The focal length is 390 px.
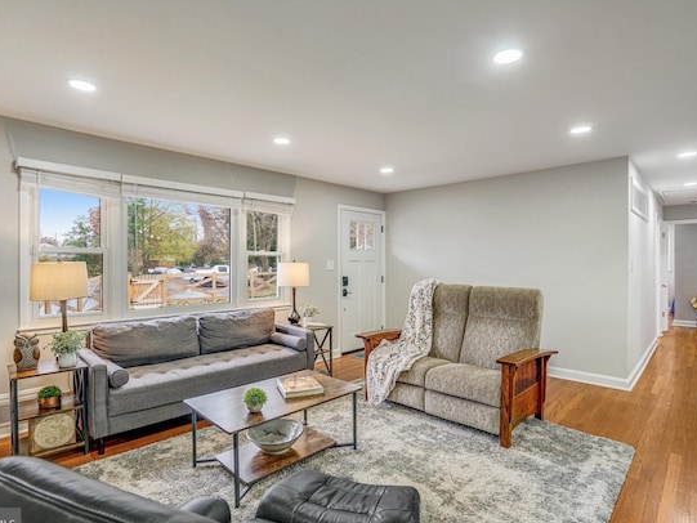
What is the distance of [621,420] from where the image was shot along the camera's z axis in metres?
3.33

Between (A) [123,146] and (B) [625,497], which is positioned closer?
(B) [625,497]

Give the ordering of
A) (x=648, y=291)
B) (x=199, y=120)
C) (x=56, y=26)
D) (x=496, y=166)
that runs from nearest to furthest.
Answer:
(x=56, y=26) < (x=199, y=120) < (x=496, y=166) < (x=648, y=291)

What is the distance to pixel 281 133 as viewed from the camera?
11.0 feet

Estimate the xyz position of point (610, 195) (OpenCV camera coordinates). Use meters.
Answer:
(2.75, -0.70, 4.18)

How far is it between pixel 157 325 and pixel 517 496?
3.00 meters

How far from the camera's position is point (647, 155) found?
3999mm

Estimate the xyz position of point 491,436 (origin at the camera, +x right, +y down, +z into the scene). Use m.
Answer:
(1.08, 1.32, 2.98)

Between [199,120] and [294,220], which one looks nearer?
[199,120]

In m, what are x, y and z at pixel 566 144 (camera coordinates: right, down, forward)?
(2.03, -1.09, 3.70)

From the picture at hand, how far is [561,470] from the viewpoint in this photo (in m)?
2.51

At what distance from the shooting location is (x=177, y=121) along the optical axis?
3.07 metres

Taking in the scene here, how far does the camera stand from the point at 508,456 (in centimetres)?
268

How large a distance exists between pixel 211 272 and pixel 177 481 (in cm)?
228

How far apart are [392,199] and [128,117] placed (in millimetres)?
4018

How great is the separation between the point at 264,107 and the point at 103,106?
1.13 metres

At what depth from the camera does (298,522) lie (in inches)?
56.6

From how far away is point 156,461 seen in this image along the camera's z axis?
2.58m

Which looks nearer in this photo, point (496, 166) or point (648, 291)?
point (496, 166)

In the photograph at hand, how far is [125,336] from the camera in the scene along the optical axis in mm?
3209

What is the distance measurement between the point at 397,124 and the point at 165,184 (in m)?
2.28

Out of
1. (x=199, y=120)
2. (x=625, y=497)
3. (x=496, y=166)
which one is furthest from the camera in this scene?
(x=496, y=166)

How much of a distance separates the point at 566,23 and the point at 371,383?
2968 mm
